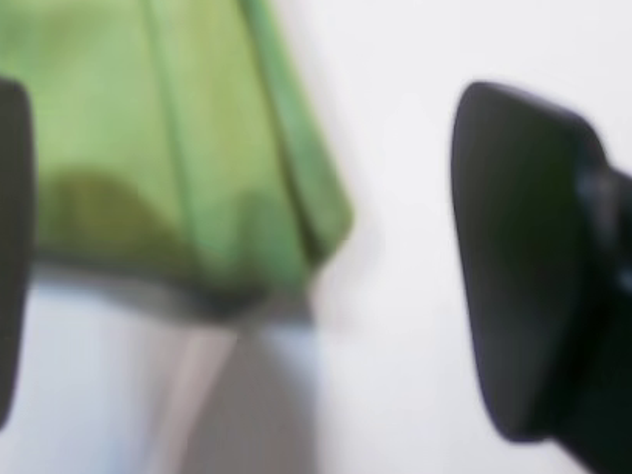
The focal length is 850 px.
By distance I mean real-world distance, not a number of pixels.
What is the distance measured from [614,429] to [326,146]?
0.276ft

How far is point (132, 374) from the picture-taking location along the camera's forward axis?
15.2cm

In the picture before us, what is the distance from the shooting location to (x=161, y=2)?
0.144 metres

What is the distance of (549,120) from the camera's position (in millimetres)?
86

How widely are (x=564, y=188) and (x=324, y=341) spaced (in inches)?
3.32

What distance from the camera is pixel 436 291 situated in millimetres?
166

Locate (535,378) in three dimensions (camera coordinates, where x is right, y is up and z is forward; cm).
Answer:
(2.2, -1.4, 8.9)

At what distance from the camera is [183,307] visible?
0.154m

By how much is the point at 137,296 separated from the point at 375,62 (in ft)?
0.208

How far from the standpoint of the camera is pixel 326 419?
0.161m

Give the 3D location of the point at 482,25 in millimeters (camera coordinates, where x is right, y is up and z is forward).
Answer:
(32, 42, 169)

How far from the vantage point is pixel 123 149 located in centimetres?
14.5

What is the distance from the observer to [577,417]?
0.289ft

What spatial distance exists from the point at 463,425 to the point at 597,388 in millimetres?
85

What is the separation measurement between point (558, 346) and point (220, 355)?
0.083 m

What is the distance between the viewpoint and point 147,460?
0.502ft

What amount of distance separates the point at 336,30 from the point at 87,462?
9.2 cm

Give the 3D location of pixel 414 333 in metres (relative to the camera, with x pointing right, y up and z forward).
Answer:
(0.018, -0.018, 0.165)
